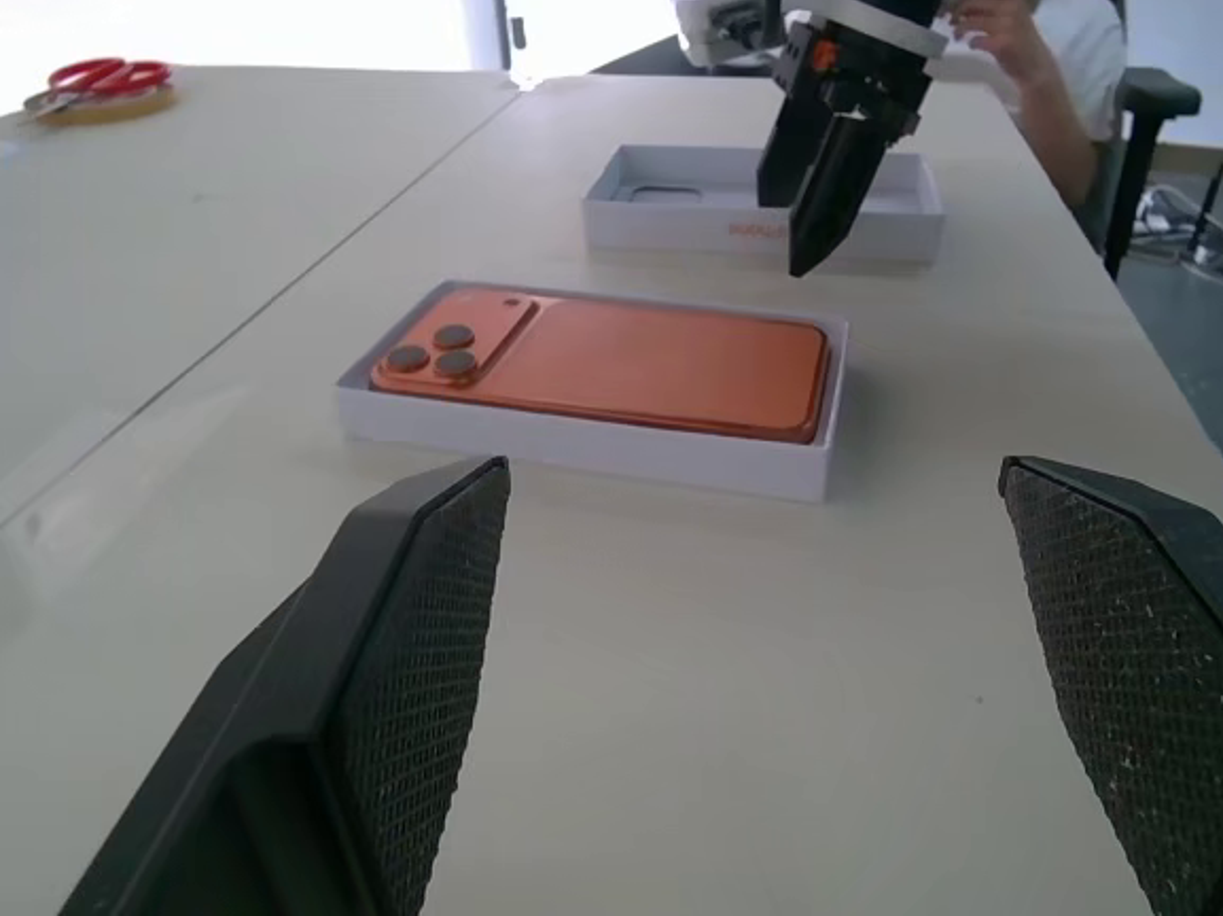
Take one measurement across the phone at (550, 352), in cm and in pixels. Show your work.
True size ≈ 16.1 cm
Edge pixels: (402, 335), (823, 385)
Size in the image = √((823 − 402)² + (385 − 335)²) = 424 px
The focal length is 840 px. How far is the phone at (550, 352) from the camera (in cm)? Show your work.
Depth = focal length × true size ÷ size in the image = 840 × 16.1 ÷ 424 = 31.9 cm
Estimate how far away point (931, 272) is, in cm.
40.7
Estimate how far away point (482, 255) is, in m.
0.439
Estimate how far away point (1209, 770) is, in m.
0.065
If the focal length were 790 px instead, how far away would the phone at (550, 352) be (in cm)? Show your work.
Depth = focal length × true size ÷ size in the image = 790 × 16.1 ÷ 424 = 30.0 cm
